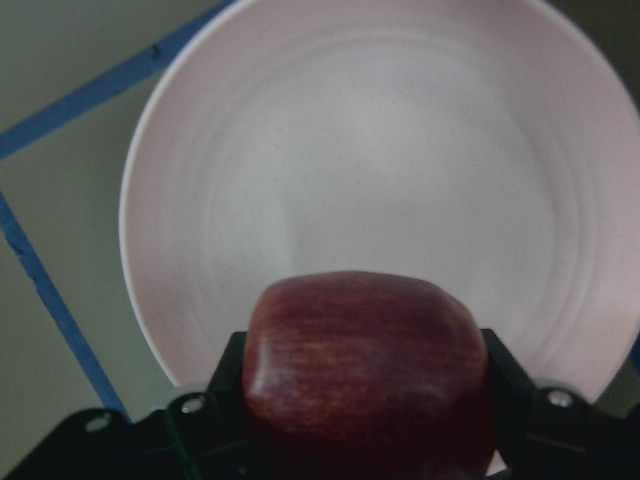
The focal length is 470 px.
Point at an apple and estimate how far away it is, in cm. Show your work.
Pixel: (365, 364)
Edge pixels: (243, 377), (486, 374)
Size in pixels = √((486 − 243)² + (377 − 374)²) = 243 px
Actual size ≈ 6.6 cm
Depth = focal length × actual size ÷ size in pixels = 470 × 6.6 ÷ 243 = 12.8 cm
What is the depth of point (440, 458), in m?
0.120
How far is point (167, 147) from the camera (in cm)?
18.1
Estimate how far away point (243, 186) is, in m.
0.192
